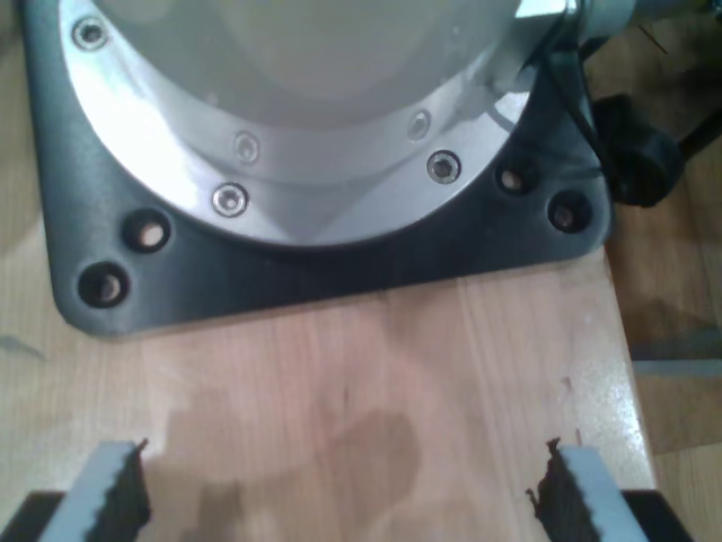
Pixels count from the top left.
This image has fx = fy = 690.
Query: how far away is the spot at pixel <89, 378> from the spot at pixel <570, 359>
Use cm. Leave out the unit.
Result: 12.8
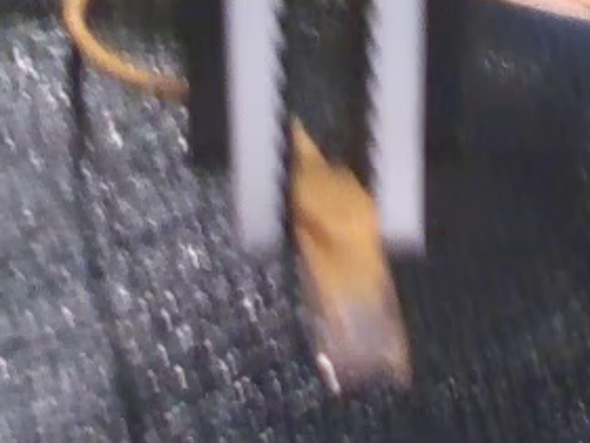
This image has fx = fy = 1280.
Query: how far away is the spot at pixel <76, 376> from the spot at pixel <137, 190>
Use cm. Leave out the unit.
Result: 8.2
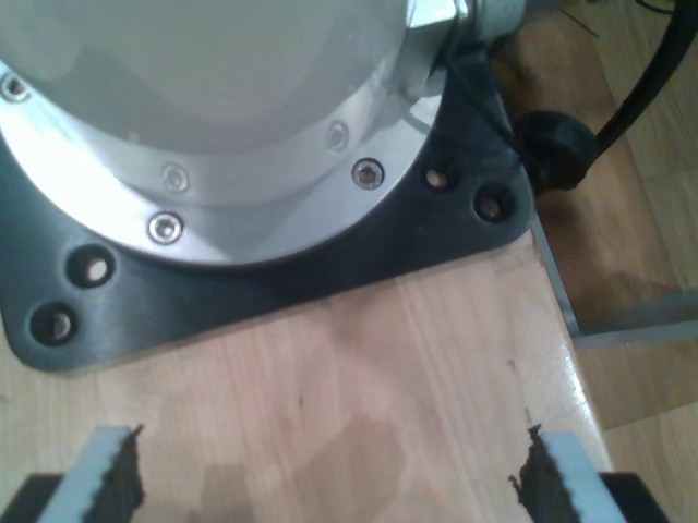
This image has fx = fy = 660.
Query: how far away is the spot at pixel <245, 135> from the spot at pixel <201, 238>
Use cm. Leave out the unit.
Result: 4.4
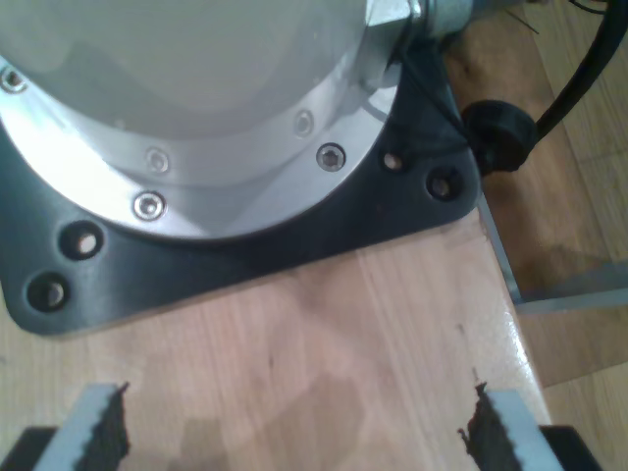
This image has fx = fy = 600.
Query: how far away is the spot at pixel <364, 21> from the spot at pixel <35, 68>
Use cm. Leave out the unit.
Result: 7.1
